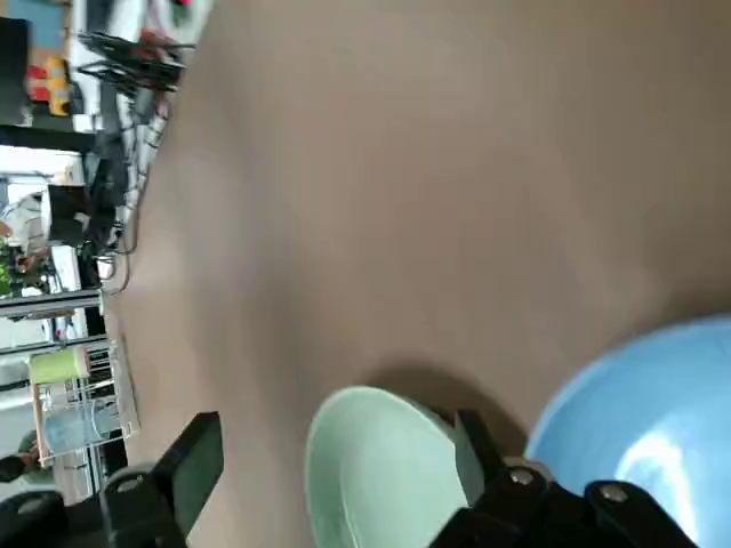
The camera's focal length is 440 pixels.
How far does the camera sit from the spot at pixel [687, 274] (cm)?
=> Looks like 16.8 centimeters.
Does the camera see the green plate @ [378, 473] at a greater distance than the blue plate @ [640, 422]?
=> yes
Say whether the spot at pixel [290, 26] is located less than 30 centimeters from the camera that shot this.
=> no
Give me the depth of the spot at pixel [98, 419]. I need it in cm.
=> The depth is 93.9 centimeters.
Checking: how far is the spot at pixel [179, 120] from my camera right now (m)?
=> Estimated at 0.617 meters.
